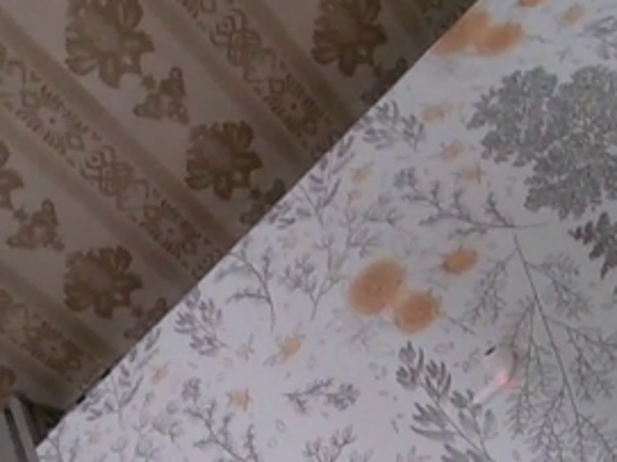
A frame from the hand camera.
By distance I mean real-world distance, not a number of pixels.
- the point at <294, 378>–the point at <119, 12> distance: 30cm
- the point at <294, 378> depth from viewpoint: 56cm
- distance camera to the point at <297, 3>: 71cm
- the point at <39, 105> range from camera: 65cm
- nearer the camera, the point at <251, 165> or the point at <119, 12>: The point at <119, 12>
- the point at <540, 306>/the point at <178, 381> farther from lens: The point at <178, 381>
